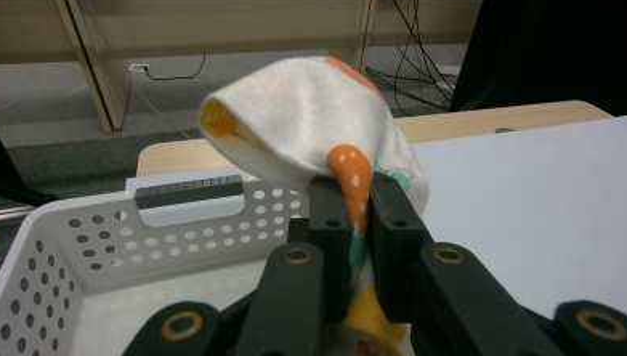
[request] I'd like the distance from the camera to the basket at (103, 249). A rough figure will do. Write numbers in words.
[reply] Twenty-seven centimetres
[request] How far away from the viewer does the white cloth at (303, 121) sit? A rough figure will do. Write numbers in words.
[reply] Eleven centimetres
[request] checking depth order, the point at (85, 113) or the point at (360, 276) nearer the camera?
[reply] The point at (360, 276)
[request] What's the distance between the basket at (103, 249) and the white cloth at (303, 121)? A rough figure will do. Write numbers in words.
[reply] Twenty-three centimetres
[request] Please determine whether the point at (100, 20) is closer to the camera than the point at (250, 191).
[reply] No
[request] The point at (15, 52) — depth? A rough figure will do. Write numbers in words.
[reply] One hundred thirty-five centimetres
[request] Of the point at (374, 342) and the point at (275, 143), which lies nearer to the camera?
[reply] The point at (374, 342)
